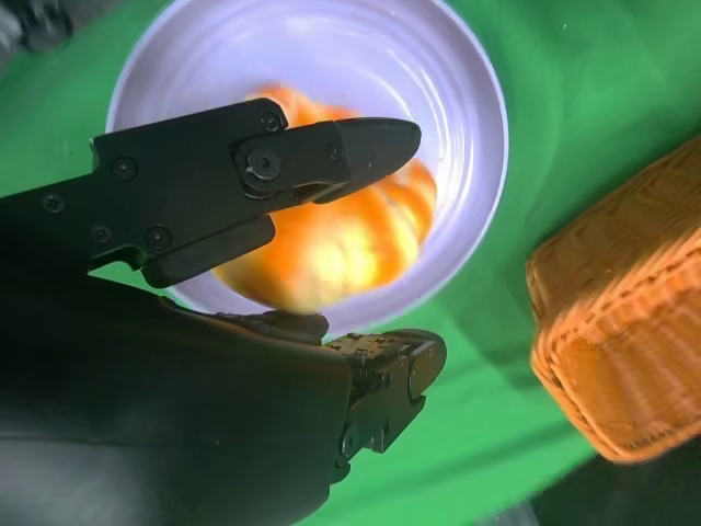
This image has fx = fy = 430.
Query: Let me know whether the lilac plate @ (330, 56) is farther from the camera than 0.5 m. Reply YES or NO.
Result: NO
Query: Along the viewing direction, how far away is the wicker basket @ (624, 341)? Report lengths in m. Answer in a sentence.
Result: The wicker basket @ (624, 341) appears at a camera distance of 0.31 m.
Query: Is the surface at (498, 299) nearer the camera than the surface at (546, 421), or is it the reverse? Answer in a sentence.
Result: Of the surface at (498, 299) and the surface at (546, 421), the one in front from the camera's view is the surface at (498, 299).
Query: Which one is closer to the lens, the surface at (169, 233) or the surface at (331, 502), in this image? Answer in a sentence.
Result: Looking at the surface at (169, 233) and the surface at (331, 502), what sits nearer the lens is the surface at (169, 233).
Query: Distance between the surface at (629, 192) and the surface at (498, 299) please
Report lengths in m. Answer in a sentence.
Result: The segment joining the surface at (629, 192) and the surface at (498, 299) has a length of 0.11 m.
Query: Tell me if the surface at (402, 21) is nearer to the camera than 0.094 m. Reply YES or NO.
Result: NO
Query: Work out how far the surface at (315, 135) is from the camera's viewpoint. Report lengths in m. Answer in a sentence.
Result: Along the camera's viewing axis, the surface at (315, 135) is 0.09 m out.
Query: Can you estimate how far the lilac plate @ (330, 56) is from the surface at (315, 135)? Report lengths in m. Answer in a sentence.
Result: From the surface at (315, 135) to the lilac plate @ (330, 56) it is 0.13 m.
